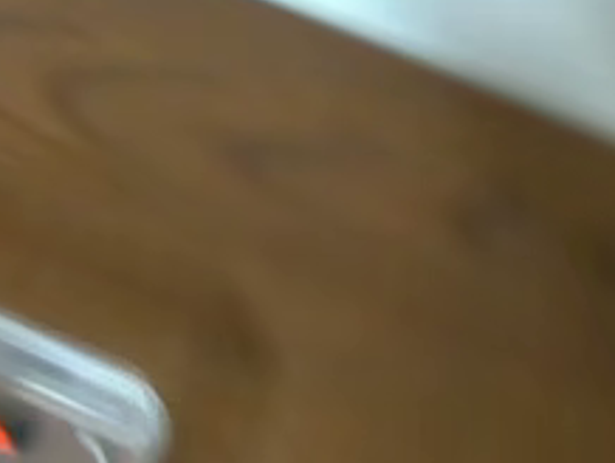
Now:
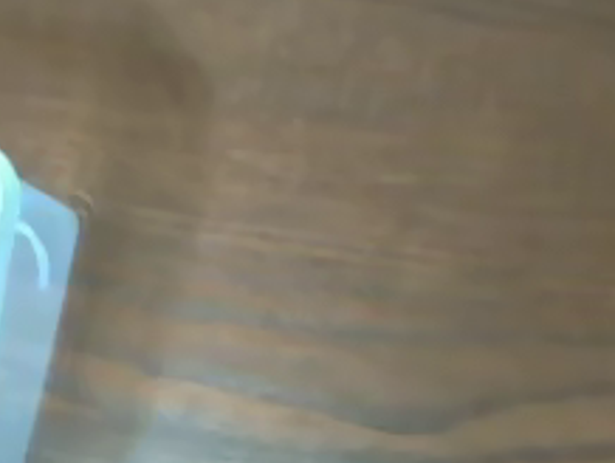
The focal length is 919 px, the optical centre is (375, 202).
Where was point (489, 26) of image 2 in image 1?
[502, 357]
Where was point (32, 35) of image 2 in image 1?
[139, 286]
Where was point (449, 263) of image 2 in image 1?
out of view
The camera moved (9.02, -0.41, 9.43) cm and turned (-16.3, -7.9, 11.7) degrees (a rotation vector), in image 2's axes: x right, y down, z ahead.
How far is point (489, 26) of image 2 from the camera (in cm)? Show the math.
Match in image 1: (502, 357)
Lens distortion: small
With the camera's turn undone = (502, 357) rotated by (16.3, 7.9, -11.7) degrees = (637, 53)
Parallax in x = 637 - 489 = 148 px
Pixels from centre = 637 - 375 = 262 px
Depth = (focal length × move right - pixels from centre × move ahead) / parallax = (919 × 9.02 - 262 × 9.43) / 148 = (8289.38 - 2470.66) / 148 = 5818.72 / 148 = 39.3 cm
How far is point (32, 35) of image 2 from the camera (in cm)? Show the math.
Match in image 1: (139, 286)
Lens distortion: small
With the camera's turn undone = (139, 286) rotated by (16.3, 7.9, -11.7) degrees = (264, 58)
Parallax in x = 264 - 32 = 232 px
Pixels from centre = 264 - 375 = -111 px
Depth = (focal length × move right - pixels from centre × move ahead) / parallax = (919 × 9.02 - (-111) × 9.43) / 232 = (8289.38 - (-1046.73)) / 232 = 9336.11 / 232 = 40.2 cm
